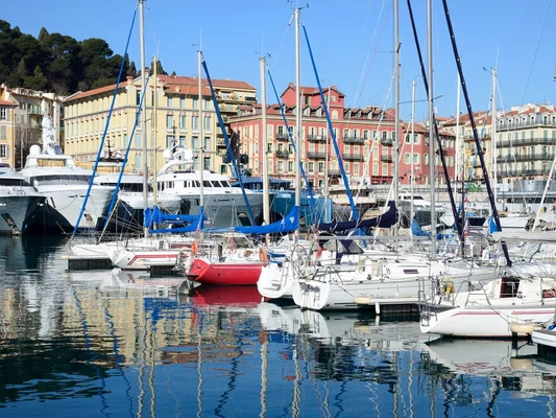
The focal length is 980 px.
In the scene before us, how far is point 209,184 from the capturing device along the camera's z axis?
220ft

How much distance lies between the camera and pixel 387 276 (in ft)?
88.7

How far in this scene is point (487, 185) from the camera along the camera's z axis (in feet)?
90.1

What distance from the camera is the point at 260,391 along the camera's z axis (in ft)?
57.0

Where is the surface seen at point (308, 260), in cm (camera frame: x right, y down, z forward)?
(88, 151, 2864)

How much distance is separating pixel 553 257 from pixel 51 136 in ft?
191

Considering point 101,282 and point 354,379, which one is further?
point 101,282

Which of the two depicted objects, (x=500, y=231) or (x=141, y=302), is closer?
(x=500, y=231)

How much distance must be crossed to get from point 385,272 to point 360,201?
42850 mm

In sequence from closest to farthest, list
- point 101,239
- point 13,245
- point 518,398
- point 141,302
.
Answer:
point 518,398
point 141,302
point 101,239
point 13,245

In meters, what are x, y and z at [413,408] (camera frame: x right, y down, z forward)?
(2.26, 3.31, 16.33)

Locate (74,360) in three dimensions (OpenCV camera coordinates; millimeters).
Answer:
(-4151, 3076, 19982)

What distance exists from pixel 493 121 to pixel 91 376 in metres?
38.0

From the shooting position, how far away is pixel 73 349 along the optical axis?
21.2 m

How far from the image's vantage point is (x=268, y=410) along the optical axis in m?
16.1

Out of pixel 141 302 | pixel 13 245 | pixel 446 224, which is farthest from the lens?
pixel 446 224

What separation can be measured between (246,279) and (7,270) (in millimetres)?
12527

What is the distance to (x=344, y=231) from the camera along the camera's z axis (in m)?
34.0

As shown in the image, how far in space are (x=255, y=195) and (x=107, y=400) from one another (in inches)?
1960

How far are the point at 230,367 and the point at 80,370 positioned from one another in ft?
9.52

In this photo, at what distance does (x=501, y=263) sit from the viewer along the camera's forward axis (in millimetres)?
28316

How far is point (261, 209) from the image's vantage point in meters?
69.0

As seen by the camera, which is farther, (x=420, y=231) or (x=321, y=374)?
(x=420, y=231)
